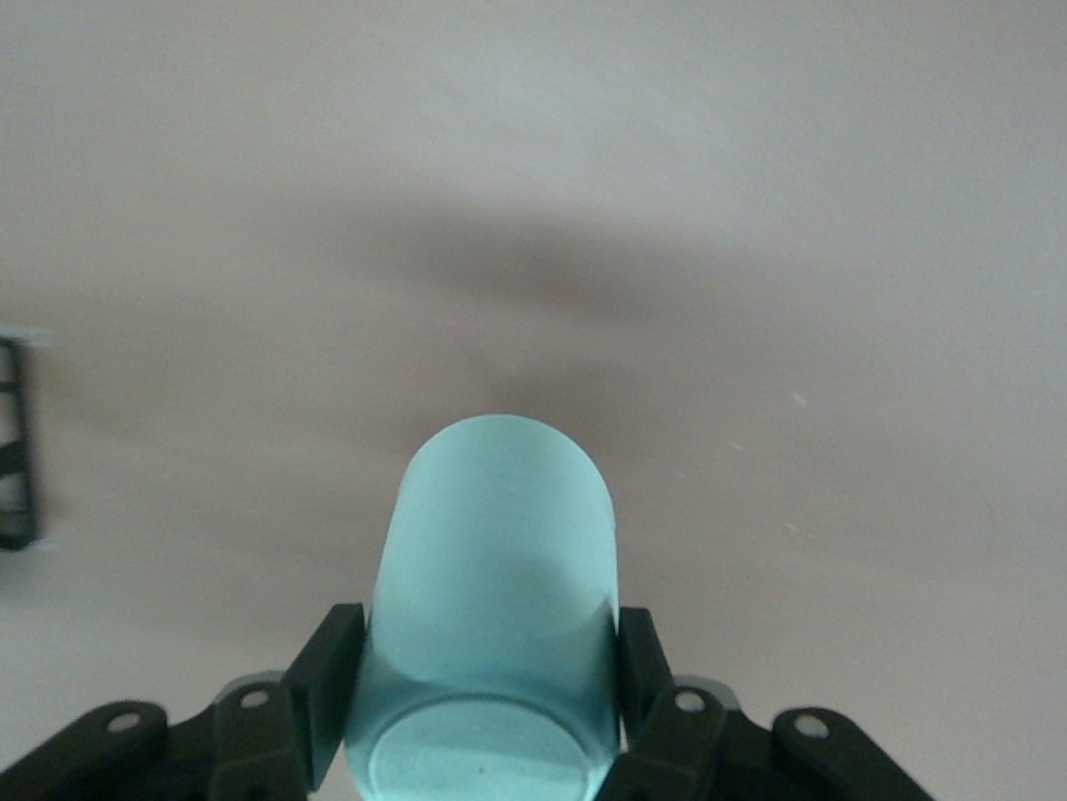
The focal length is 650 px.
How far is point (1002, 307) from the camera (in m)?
0.330
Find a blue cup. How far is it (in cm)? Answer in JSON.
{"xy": [484, 700], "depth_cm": 11.6}
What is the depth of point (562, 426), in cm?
35.8
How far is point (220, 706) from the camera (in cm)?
11.1
